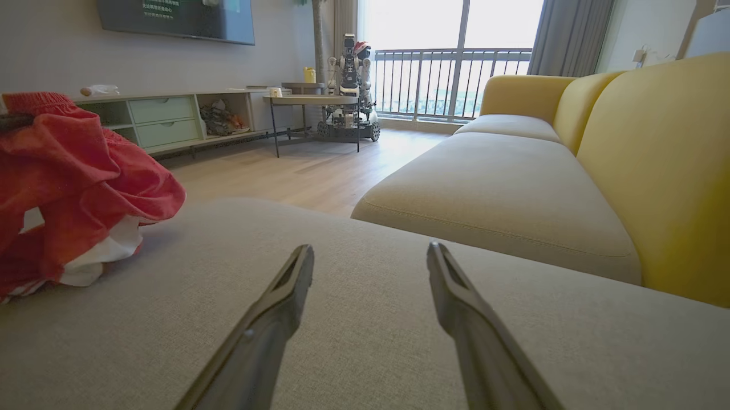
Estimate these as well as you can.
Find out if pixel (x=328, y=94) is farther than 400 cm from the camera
no
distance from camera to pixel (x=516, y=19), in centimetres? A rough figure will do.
304
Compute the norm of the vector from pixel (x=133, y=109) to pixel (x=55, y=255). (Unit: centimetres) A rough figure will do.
198
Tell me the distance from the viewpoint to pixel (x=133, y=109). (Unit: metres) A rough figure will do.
1.70
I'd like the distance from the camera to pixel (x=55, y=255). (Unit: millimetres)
270
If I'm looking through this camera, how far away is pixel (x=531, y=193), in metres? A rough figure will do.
0.63
